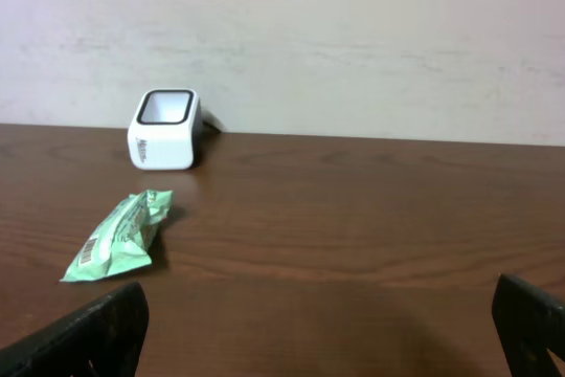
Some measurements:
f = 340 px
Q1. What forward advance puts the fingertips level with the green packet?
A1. 17.4 centimeters

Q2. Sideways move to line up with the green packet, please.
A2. left by 17.8 centimeters

